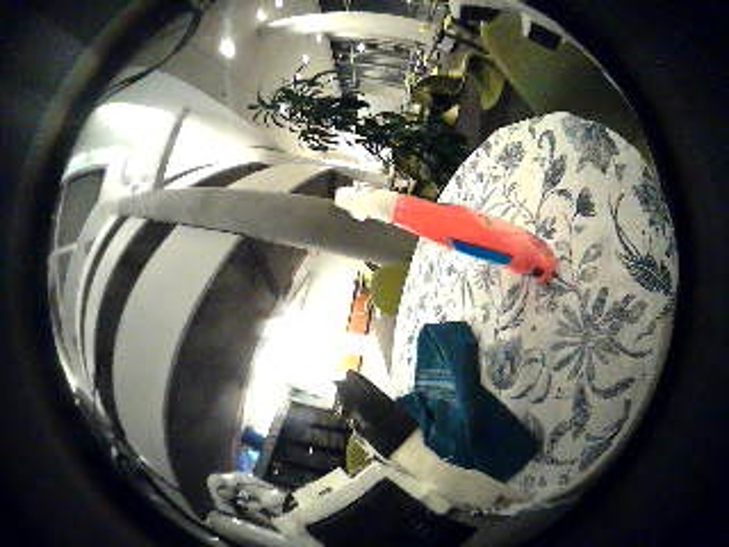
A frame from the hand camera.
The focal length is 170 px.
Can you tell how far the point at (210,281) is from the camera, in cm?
That's 141.2 centimeters.
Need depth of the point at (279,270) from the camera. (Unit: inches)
Maybe 108.3 inches.
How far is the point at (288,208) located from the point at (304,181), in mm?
About 1547 millimeters, straight-line.
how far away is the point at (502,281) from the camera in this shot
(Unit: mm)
About 241 millimeters from the camera.
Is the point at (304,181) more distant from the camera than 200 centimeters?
yes
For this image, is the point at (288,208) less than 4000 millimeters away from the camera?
yes
